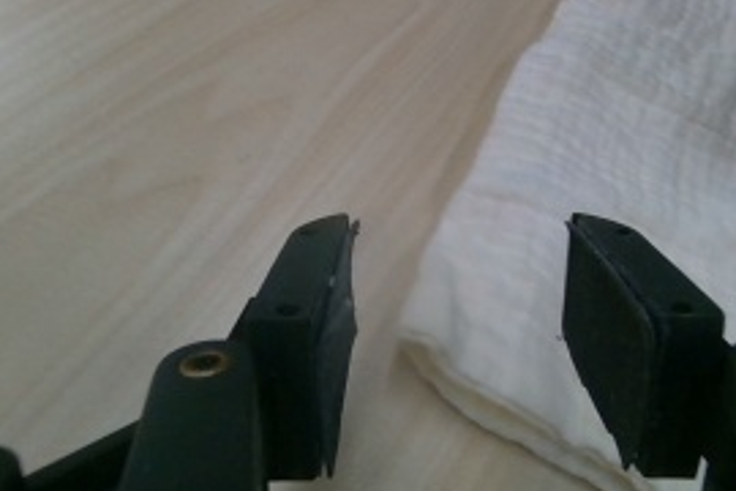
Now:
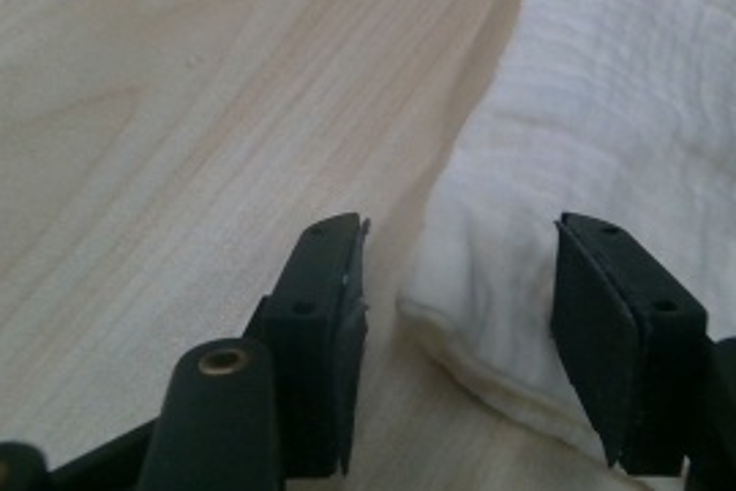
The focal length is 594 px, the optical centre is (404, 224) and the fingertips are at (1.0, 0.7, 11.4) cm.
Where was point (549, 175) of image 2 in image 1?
[513, 237]
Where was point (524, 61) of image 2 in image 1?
[496, 151]
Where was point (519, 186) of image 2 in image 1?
[490, 246]
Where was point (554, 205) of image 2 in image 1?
[518, 260]
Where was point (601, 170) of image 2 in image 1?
[555, 233]
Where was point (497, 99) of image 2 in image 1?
[475, 180]
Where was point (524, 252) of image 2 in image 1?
[496, 293]
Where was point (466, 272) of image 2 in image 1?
[448, 304]
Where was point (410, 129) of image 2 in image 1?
[408, 210]
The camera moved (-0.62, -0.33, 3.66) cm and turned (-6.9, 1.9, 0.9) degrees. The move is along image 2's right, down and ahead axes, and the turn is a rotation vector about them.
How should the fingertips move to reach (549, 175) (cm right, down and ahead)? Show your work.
In image 1: (513, 237)
Lens distortion: small
Without the rotation = (513, 237) rotated by (6.9, -1.9, -0.9) degrees = (493, 164)
Parallax in x = 493 - 549 = -56 px
Pixels from centre = 493 - 404 = 89 px
Depth = (focal length · move right - pixels from centre · move ahead) / parallax = (594 · (-0.62) - 89 · 3.66) / (-56) = (-368.28 - 325.74) / (-56) = -694.02 / (-56) = 12.4 cm
Right of the camera = (x - centre x) · depth / focal length = (549 - 404) · 12.4 / 594 = 3.0 cm
Down from the camera = (y - centre y) · depth / focal length = (175 - 224) · 12.4 / 594 = -1.0 cm
Offset = (right, down, depth) - fingertips = (3.0, -1.0, 12.4) - (1.0, 0.7, 11.4) = (2.0, -1.7, 1.0) cm
Would the fingertips close on that exact spot? no
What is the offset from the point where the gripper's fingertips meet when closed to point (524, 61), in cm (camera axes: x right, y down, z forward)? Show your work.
In image 1: (496, 151)
Lens distortion: small
Without the rotation = (496, 151) rotated by (6.9, -1.9, -0.9) degrees = (476, 76)
Parallax in x = 476 - 524 = -48 px
Pixels from centre = 476 - 404 = 72 px
Depth = (focal length · move right - pixels from centre · move ahead) / parallax = (594 · (-0.62) - 72 · 3.66) / (-48) = (-368.28 - 263.52) / (-48) = -631.8 / (-48) = 13.2 cm
Right of the camera = (x - centre x) · depth / focal length = (524 - 404) · 13.2 / 594 = 2.7 cm
Down from the camera = (y - centre y) · depth / focal length = (61 - 224) · 13.2 / 594 = -3.6 cm
Offset = (right, down, depth) - fingertips = (2.7, -3.6, 13.2) - (1.0, 0.7, 11.4) = (1.7, -4.3, 1.8) cm
Would the fingertips close on that exact spot? no
